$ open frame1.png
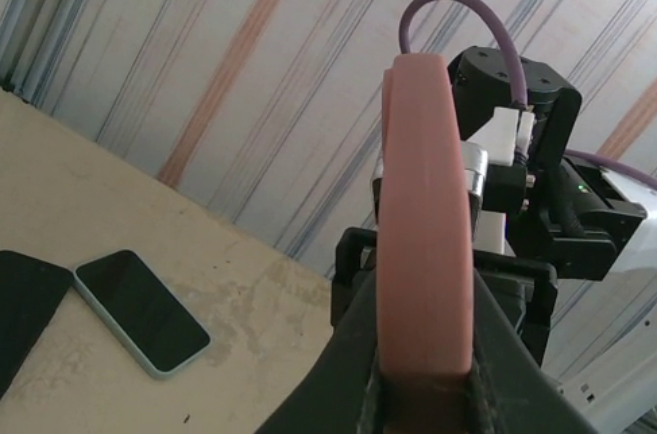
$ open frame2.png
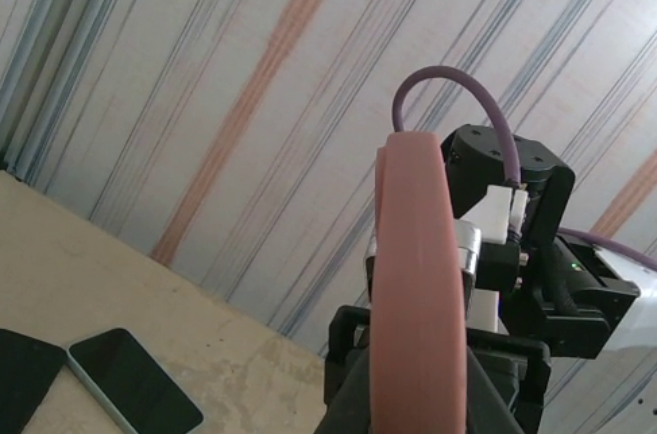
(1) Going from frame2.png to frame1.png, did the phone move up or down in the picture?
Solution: up
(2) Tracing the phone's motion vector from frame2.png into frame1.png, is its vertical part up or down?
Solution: up
